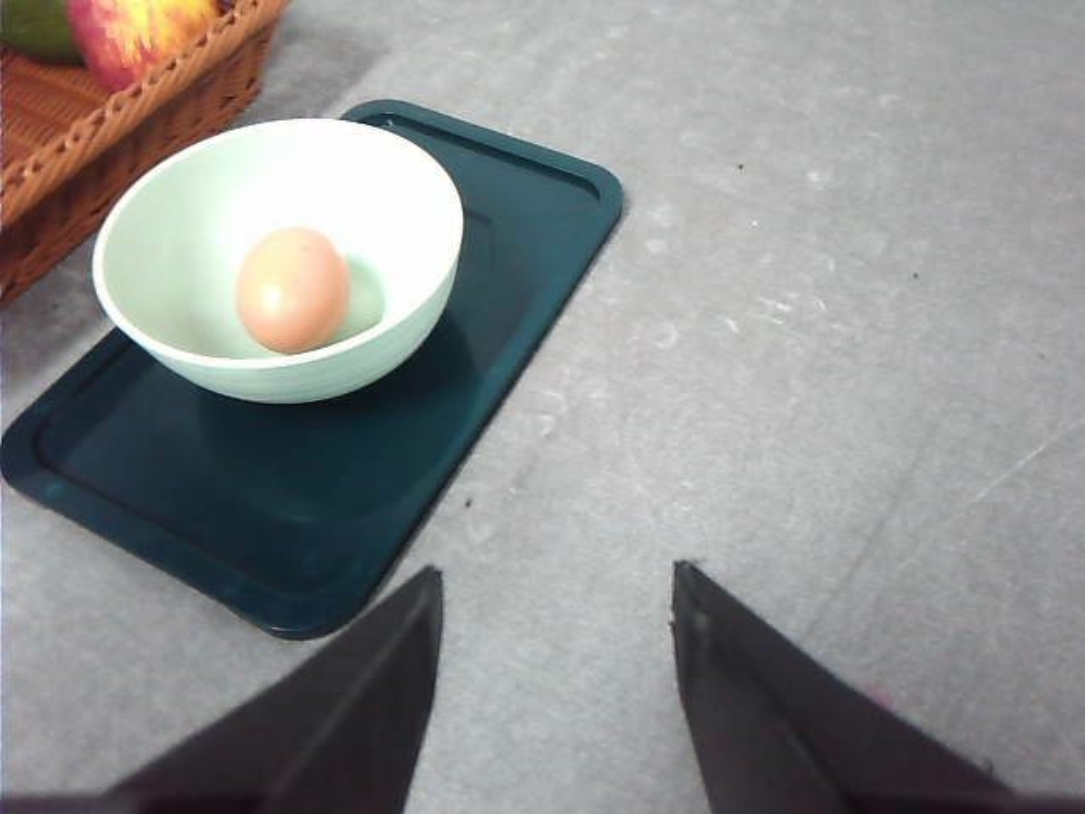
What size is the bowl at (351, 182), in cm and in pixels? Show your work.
True size ≈ 13.1 cm
Edges: (92, 261), (456, 261)
Size in pixels = 456 − 92 = 364 px
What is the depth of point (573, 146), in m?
0.42
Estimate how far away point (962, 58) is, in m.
0.47
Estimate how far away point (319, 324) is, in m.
0.31
